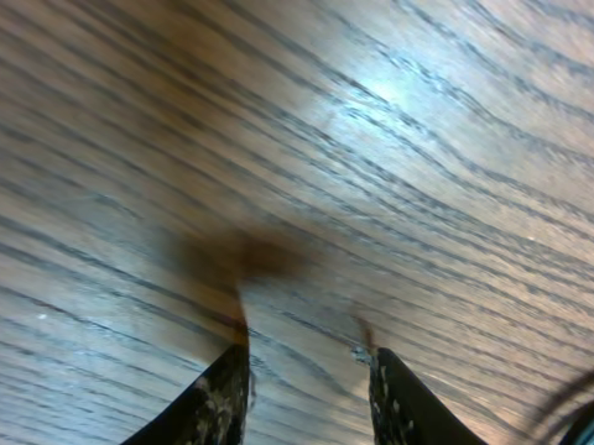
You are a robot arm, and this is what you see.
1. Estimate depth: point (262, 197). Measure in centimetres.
roughly 7.9 cm
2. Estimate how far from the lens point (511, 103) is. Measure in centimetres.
roughly 7.8 cm
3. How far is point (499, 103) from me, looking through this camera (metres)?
roughly 0.077 m
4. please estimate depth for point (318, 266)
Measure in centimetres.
roughly 8.6 cm
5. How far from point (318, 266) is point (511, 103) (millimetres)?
roughly 51 mm
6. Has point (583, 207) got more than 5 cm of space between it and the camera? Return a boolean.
true
